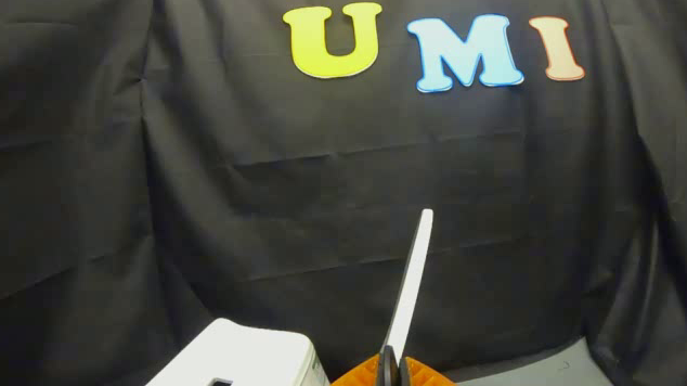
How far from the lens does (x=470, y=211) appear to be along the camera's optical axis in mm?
1076

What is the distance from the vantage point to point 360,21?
1.042 metres

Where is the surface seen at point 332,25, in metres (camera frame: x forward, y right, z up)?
(1.041, -0.058, 0.622)

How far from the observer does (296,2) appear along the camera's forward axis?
1029 millimetres

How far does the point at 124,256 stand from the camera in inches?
34.12

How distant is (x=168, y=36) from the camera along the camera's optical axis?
957 mm

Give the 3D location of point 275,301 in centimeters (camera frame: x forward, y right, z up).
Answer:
(108.6, -22.8, -39.6)

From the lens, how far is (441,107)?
3.466 feet

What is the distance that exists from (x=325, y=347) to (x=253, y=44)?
3.803 ft

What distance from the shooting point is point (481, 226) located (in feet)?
3.542

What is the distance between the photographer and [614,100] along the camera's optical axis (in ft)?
3.195

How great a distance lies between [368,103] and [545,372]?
1.256 meters

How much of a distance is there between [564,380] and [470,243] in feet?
2.297

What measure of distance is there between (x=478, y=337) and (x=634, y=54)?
135.0cm

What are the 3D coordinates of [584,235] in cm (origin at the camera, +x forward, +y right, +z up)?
(107.9, 87.7, -17.5)

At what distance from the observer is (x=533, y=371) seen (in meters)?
1.020

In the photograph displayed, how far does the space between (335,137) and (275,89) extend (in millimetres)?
253

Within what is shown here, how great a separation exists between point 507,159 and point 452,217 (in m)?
0.287

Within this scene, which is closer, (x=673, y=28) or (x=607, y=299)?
(x=673, y=28)
